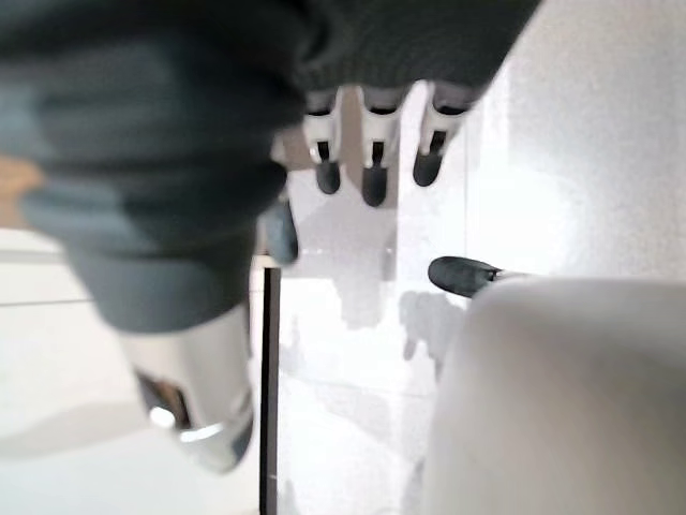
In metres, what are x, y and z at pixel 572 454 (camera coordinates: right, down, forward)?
(0.105, 0.077, 0.144)

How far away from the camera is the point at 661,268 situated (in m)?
0.496

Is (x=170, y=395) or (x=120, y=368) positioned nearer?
(x=170, y=395)

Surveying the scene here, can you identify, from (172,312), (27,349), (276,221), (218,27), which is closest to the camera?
(218,27)

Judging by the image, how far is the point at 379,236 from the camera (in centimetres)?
65.4

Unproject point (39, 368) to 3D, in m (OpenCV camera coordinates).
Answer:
(-0.300, 0.098, 0.352)

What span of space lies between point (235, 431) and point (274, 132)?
0.087 m

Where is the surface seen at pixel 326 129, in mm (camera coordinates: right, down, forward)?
(0, -64, 149)

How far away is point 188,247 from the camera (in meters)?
0.063

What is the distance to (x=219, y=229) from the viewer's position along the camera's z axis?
6.3 centimetres

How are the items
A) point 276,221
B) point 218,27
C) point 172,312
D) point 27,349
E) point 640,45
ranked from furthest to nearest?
point 640,45
point 27,349
point 276,221
point 172,312
point 218,27

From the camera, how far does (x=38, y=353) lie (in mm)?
352

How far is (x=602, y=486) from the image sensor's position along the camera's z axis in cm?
12.8

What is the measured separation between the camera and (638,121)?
520mm

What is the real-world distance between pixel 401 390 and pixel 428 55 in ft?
2.000

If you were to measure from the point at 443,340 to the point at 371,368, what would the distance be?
0.142 meters

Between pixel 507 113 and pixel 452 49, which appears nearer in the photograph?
pixel 452 49

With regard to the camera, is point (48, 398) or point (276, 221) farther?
point (48, 398)

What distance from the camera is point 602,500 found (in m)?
0.126

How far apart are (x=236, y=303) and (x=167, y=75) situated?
4.7 cm

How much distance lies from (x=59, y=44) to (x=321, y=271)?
0.652 meters

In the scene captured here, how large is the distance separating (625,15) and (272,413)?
919 mm

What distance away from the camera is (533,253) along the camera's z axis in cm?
55.6
